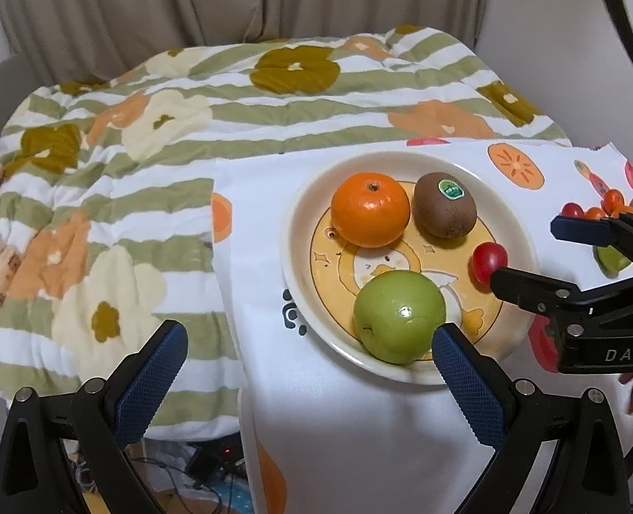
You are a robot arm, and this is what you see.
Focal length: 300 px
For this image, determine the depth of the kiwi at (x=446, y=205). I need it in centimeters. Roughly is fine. 20
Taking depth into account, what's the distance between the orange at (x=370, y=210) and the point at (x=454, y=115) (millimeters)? 634
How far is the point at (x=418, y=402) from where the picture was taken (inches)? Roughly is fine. 7
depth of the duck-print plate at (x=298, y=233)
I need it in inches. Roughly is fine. 8
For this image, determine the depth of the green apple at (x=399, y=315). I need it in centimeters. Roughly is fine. 15
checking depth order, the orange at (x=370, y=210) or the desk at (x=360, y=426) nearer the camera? desk
